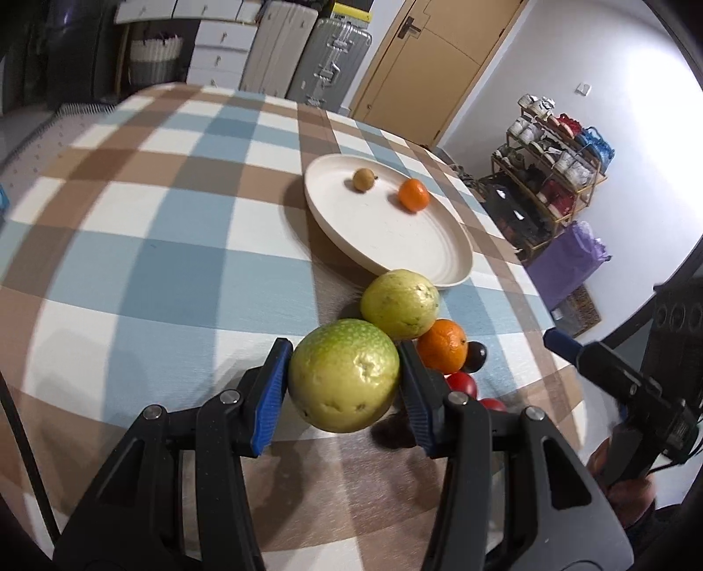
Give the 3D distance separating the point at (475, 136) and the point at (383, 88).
115.5 cm

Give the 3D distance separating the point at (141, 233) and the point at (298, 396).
19.7 cm

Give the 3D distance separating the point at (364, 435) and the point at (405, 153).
58.9 cm

